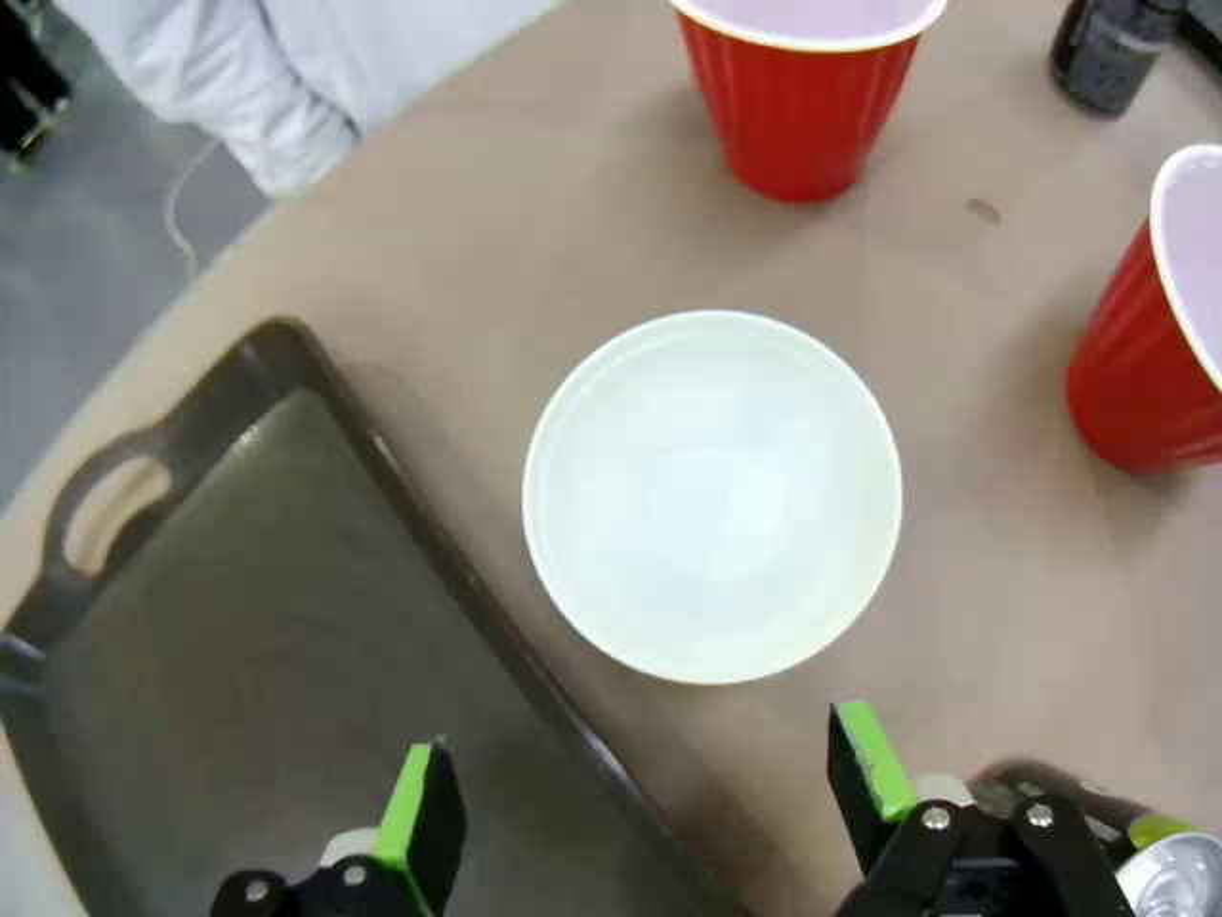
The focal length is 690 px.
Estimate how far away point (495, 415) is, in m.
0.266
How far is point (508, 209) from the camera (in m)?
0.288
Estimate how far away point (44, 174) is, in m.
1.726
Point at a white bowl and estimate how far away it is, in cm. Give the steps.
Position in the image: (711, 497)
Endpoints: (522, 497), (902, 497)
Apparent size = 902 - 522 = 380 px
Physical size ≈ 11.1 cm
Depth = focal length · physical size / apparent size = 690 · 11.1 / 380 = 20.2 cm
